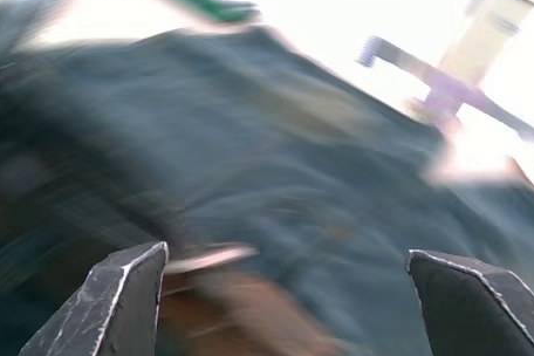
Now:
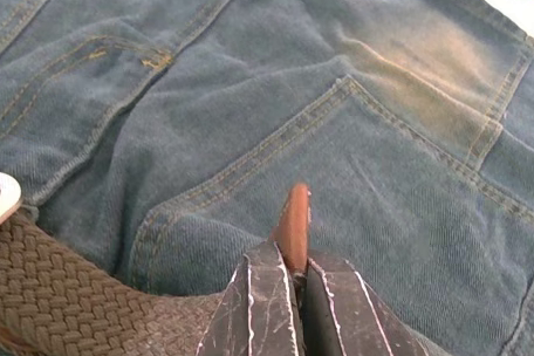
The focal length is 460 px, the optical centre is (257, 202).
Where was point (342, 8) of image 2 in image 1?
[513, 250]
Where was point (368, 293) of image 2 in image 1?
on the gripper
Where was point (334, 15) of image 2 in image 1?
[508, 256]
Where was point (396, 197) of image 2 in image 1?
out of view
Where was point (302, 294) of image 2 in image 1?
on the gripper
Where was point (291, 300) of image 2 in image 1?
on the gripper
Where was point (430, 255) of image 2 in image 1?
out of view
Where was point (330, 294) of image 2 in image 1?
on the gripper
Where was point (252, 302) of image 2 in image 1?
on the gripper
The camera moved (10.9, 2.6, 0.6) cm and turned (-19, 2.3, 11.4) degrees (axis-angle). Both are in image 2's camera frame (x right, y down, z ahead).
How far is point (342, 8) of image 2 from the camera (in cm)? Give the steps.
In image 1: (513, 250)
Lens distortion: small
With the camera's turn undone = (513, 250) rotated by (19, -2.3, -11.4) degrees = (488, 45)
Disparity in x = 488 - 342 = 146 px
Pixels from centre = 488 - 257 = 231 px
Depth = (focal length * move right - pixels from centre * move ahead) / disparity = (460 * 10.9 - 231 * 0.6) / 146 = (5014 - 138.6) / 146 = 4875.4 / 146 = 33.4 cm
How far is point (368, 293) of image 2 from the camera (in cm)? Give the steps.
In image 1: it moves with the camera, so can't triangulate
Depth: about 7.6 cm
